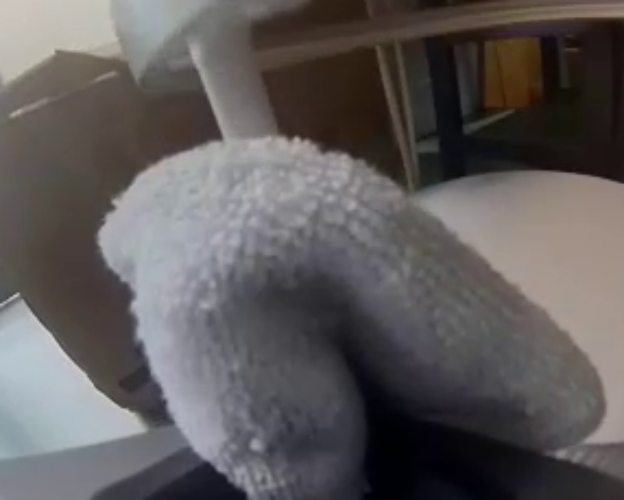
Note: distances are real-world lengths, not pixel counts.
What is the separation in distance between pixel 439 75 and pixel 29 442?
114.1 centimetres

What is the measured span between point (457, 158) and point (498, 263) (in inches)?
19.76

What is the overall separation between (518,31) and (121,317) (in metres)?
0.780

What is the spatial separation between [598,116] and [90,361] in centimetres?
88.8

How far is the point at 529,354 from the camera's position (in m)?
0.063

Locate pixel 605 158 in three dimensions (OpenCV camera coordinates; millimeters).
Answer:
(502, -156, 442)

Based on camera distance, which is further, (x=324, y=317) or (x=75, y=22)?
(x=75, y=22)

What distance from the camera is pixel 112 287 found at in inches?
16.35

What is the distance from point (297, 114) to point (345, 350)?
518mm

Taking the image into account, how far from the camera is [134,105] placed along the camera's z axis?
377mm

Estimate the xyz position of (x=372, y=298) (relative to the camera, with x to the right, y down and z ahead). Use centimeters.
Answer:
(1.2, 0.9, 6.2)

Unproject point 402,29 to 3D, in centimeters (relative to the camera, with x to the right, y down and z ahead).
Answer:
(14.0, -34.1, 44.4)

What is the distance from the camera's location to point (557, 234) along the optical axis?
12.83 inches

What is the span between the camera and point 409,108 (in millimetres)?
513

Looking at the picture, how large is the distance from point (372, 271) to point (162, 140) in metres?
0.438

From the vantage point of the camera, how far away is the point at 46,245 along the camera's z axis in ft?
1.155

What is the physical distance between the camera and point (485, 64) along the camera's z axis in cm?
150.4

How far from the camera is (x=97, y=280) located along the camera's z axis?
402 millimetres

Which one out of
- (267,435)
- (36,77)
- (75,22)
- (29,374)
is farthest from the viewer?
(75,22)

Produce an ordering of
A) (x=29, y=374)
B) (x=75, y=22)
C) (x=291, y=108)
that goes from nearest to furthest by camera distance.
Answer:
1. (x=291, y=108)
2. (x=29, y=374)
3. (x=75, y=22)

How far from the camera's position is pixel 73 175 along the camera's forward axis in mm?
354

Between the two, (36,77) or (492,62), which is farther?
(492,62)

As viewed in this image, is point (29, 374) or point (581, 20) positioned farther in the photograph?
point (29, 374)
